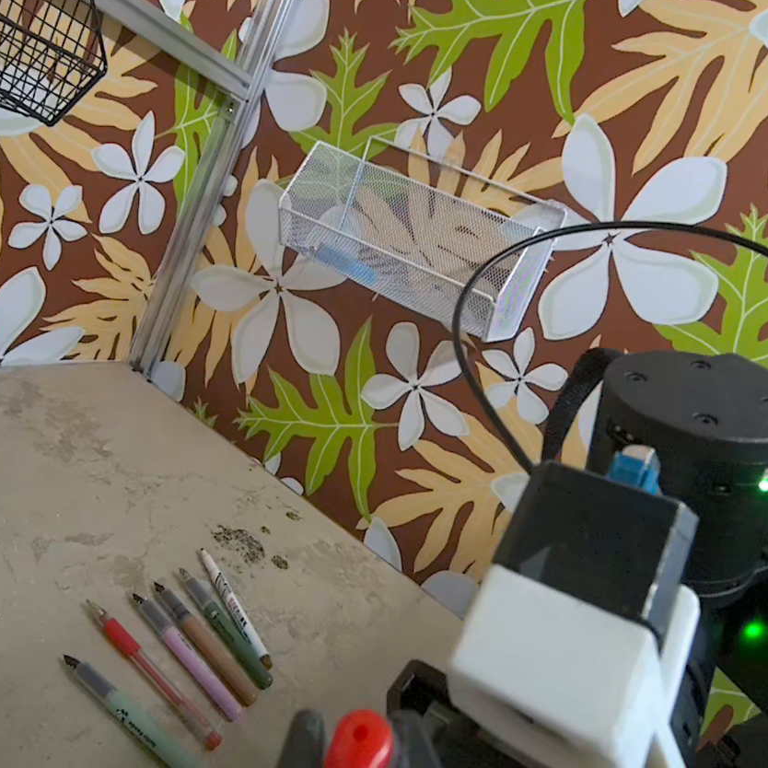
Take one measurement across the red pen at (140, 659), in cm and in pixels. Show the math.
Physical size ≈ 13.3 cm
Opposite edges: (88, 601), (217, 745)
Size in the image = √((217 − 88)² + (745 − 601)²) = 193 px
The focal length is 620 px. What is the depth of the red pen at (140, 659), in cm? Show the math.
Distance = focal length × physical size ÷ size in the image = 620 × 13.3 ÷ 193 = 42.7 cm
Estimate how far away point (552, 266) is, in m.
0.682
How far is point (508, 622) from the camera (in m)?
0.107
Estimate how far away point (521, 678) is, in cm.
10.2
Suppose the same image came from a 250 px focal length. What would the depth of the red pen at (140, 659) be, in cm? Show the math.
Distance = focal length × physical size ÷ size in the image = 250 × 13.3 ÷ 193 = 17.2 cm
